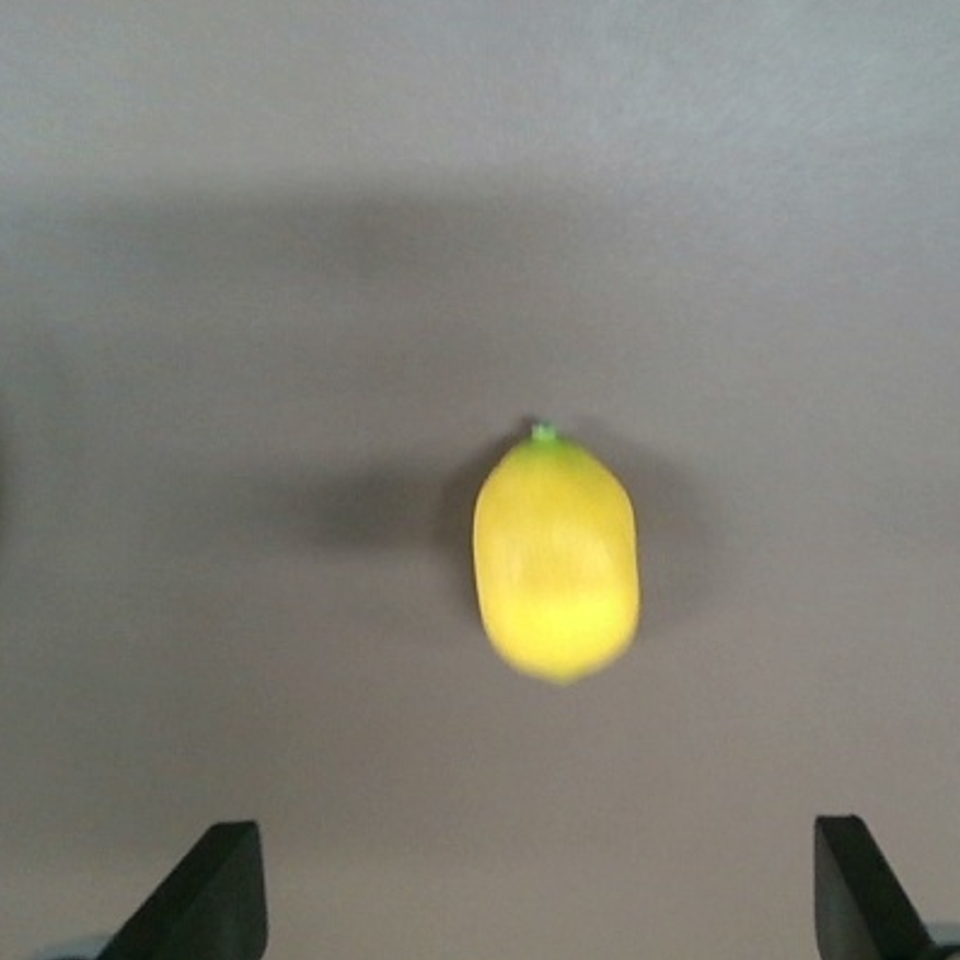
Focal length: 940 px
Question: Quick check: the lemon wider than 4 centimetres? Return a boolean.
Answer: true

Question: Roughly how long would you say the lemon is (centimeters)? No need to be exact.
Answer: I'd say 9 centimetres.

